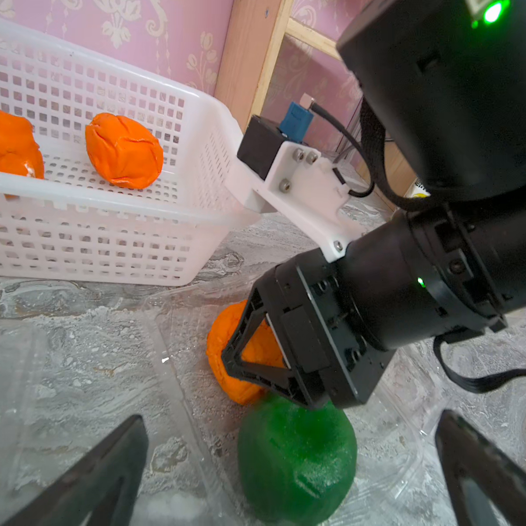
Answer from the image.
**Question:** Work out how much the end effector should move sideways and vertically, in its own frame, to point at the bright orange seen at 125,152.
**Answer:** Left: 17.6 cm and up: 4.1 cm.

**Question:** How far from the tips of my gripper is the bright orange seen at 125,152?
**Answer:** 31.8 cm.

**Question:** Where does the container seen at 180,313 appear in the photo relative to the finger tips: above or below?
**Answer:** Above.

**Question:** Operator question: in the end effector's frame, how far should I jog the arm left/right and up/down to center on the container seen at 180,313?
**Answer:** Left: 9.9 cm and down: 7.0 cm.

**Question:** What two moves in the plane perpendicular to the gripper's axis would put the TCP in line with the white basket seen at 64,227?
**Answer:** Left: 14.5 cm and up: 2.0 cm.

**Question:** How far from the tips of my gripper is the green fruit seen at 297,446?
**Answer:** 7.1 cm.

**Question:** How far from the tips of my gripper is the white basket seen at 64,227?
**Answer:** 18.5 cm.

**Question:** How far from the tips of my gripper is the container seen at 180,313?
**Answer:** 19.2 cm.

